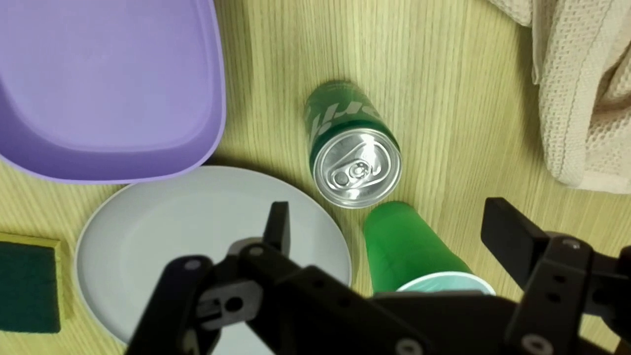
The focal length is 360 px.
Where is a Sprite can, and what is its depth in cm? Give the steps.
Pixel: (353, 154)
Edges: (310, 150), (393, 137)
Apparent span = √((393 − 310)² + (150 − 137)²) = 84 px
Physical span ≈ 4.9 cm
Depth = focal length × physical span ÷ apparent span = 360 × 4.9 ÷ 84 = 21.0 cm
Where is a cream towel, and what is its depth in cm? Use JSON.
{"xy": [581, 27], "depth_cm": 26.1}
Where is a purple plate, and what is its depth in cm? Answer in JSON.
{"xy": [112, 80], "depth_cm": 27.7}
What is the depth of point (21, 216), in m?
0.328
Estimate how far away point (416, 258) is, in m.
0.265
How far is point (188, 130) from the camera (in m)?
0.299
